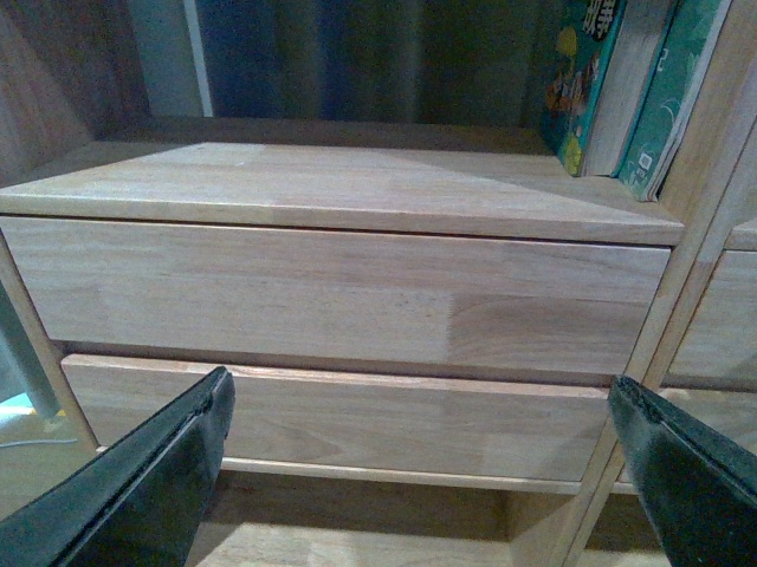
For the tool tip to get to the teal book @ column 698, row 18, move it 22.3 cm to the right, 7.0 cm up and 31.3 cm forward.
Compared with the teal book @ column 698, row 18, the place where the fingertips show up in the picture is lower.
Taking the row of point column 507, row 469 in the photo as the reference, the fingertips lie above it.
